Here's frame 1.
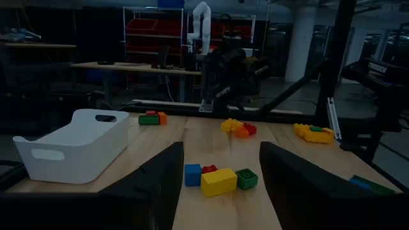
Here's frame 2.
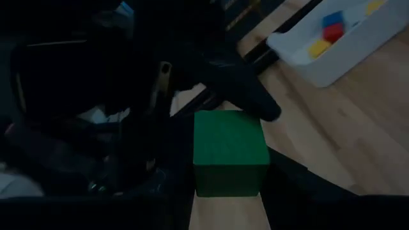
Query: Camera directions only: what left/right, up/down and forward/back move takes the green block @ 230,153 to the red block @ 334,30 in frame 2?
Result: 9.1 in right, then 6.9 in up, then 12.1 in forward
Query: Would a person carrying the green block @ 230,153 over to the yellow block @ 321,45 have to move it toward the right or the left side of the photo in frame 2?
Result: right
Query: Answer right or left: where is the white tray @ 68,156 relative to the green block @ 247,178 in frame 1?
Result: left
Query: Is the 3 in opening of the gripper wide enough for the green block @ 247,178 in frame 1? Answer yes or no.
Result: yes
